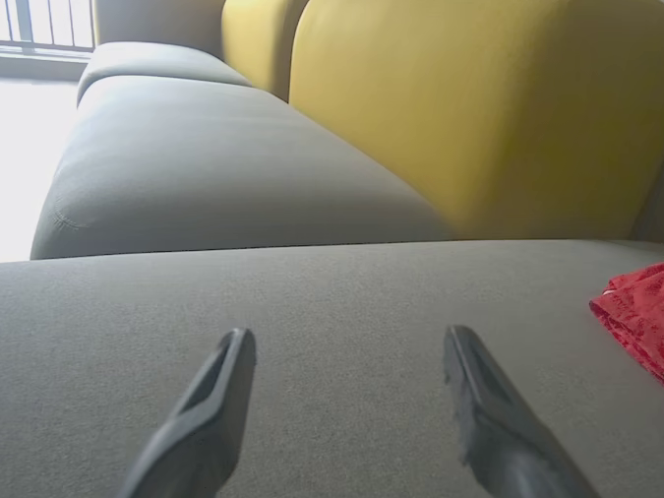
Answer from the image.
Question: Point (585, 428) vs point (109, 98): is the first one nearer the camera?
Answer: yes

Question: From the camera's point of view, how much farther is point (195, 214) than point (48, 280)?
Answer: approx. 25.0 cm

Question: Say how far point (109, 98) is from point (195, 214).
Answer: approx. 61.6 cm

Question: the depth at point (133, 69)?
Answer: approx. 149.7 cm

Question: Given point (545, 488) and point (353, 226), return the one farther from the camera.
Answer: point (353, 226)

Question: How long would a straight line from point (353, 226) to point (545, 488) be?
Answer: approx. 62.3 cm

